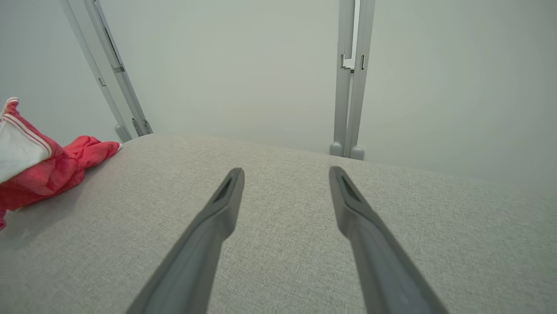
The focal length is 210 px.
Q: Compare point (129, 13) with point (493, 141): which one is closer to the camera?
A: Point (493, 141).
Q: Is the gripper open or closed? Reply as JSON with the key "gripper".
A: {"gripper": "open"}
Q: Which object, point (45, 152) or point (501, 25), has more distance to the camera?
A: Point (501, 25).
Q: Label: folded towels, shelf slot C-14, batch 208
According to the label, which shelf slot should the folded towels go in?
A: The folded towels should go in shelf slot C-14.
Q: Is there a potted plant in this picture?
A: No, there isn't.
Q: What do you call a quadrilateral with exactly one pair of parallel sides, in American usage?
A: A trapezoid
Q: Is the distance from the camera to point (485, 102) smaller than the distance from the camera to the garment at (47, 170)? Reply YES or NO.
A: NO.
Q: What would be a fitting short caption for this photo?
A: Gripper over a pale fabric surface
